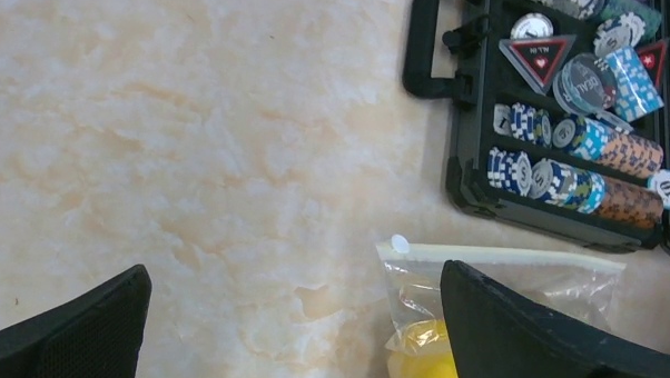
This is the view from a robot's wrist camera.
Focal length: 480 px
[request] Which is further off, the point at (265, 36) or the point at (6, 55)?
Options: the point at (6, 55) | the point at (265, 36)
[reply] the point at (265, 36)
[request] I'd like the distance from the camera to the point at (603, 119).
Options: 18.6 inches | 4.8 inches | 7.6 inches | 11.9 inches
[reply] 18.6 inches
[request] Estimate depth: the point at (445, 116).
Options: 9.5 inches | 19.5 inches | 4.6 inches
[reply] 19.5 inches
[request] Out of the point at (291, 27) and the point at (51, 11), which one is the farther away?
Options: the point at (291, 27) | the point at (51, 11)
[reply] the point at (291, 27)
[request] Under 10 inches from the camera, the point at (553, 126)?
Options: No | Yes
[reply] No
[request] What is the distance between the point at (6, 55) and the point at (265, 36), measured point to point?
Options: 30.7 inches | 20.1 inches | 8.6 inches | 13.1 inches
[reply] 8.6 inches
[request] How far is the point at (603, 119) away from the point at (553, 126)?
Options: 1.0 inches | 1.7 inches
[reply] 1.7 inches
